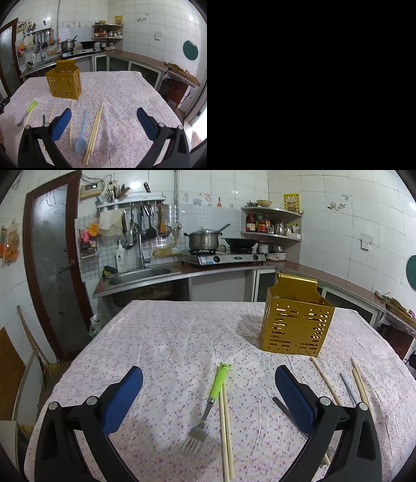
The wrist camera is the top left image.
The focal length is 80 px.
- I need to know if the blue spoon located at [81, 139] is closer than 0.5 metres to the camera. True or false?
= true
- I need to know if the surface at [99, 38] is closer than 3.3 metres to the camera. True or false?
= true
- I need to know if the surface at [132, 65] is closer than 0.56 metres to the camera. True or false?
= false
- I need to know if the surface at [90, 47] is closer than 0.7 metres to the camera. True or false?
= false
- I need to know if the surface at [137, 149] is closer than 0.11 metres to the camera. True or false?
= false
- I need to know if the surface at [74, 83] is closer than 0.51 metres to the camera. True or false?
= true
